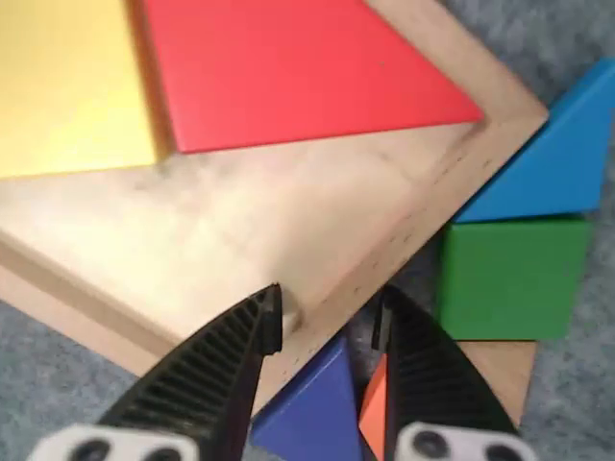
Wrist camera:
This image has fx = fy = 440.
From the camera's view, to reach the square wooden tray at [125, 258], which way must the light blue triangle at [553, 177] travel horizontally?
Left.

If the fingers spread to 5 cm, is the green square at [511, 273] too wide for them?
No.

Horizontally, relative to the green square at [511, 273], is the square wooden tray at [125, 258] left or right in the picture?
Left.

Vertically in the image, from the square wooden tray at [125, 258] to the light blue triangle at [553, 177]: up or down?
Up.

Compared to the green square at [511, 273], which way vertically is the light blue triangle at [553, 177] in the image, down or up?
Up.

